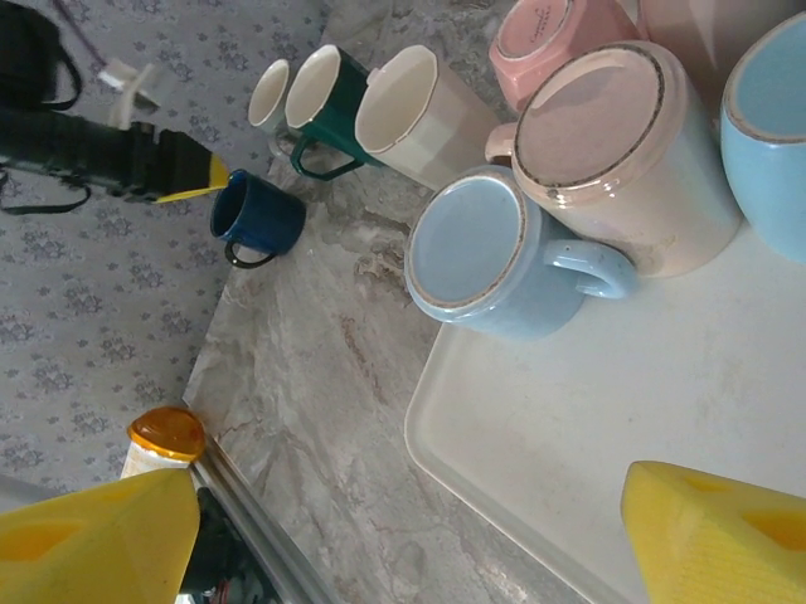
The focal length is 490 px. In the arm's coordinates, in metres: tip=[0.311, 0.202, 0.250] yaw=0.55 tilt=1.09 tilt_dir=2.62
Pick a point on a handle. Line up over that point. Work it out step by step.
Handle: pixel (608, 276)
Spot straight below the gripper: (722, 514)
Offset right in the image ≈ -0.009 m
Offset up in the image ≈ 0.117 m
Image right, in the arm's axes = (cos(yaw), sin(yaw)) = (cos(0.55), sin(0.55)) = (0.853, 0.523)
Image up, in the arm's axes = (-sin(yaw), cos(yaw)) = (-0.523, 0.853)
Move = offset right × image right + offset up × image up = -0.009 × (0.853, 0.523) + 0.117 × (-0.523, 0.853) = (-0.069, 0.095) m
Target = tip + move = (0.311, 0.202) + (-0.069, 0.095) = (0.242, 0.297) m
Length of the move = √((-0.069)² + 0.095²) = 0.117 m
Lined up already (within 0.02 m)? 0.117 ≥ 0.02, so no
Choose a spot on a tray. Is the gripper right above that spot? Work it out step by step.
Tray: pixel (684, 374)
Spot straight below the gripper: (722, 514)
Offset right in the image ≈ 0.002 m
Offset up in the image ≈ 0.072 m
Image right, in the arm's axes = (cos(yaw), sin(yaw)) = (cos(0.55), sin(0.55)) = (0.853, 0.523)
Image up, in the arm's axes = (-sin(yaw), cos(yaw)) = (-0.523, 0.853)
Move = offset right × image right + offset up × image up = 0.002 × (0.853, 0.523) + 0.072 × (-0.523, 0.853) = (-0.036, 0.062) m
Target = tip + move = (0.311, 0.202) + (-0.036, 0.062) = (0.275, 0.264) m
Length of the move = √((-0.036)² + 0.062²) = 0.072 m
Lined up (within 0.02 m)? 0.072 ≥ 0.02, so no
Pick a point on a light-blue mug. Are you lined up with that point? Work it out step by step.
Light-blue mug: pixel (765, 91)
Spot straight below the gripper: (722, 514)
Offset right in the image ≈ 0.080 m
Offset up in the image ≈ 0.143 m
Image right, in the arm's axes = (cos(yaw), sin(yaw)) = (cos(0.55), sin(0.55)) = (0.853, 0.523)
Image up, in the arm's axes = (-sin(yaw), cos(yaw)) = (-0.523, 0.853)
Move = offset right × image right + offset up × image up = 0.080 × (0.853, 0.523) + 0.143 × (-0.523, 0.853) = (-0.007, 0.164) m
Target = tip + move = (0.311, 0.202) + (-0.007, 0.164) = (0.304, 0.366) m
Length of the move = √((-0.007)² + 0.164²) = 0.164 m
Lined up (within 0.02 m)? 0.164 ≥ 0.02, so no
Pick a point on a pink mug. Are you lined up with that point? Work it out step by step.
Pink mug: pixel (544, 32)
Spot straight below the gripper: (722, 514)
Offset right in the image ≈ 0.007 m (as if seen from straight overhead; perspective puts the point's pixel left of the landing spot)
Offset up in the image ≈ 0.241 m
Image right, in the arm's axes = (cos(yaw), sin(yaw)) = (cos(0.55), sin(0.55)) = (0.853, 0.523)
Image up, in the arm's axes = (-sin(yaw), cos(yaw)) = (-0.523, 0.853)
Move = offset right × image right + offset up × image up = 0.007 × (0.853, 0.523) + 0.241 × (-0.523, 0.853) = (-0.120, 0.209) m
Target = tip + move = (0.311, 0.202) + (-0.120, 0.209) = (0.191, 0.411) m
Length of the move = √((-0.120)² + 0.209²) = 0.241 m
Lined up (within 0.02 m)? 0.241 ≥ 0.02, so no
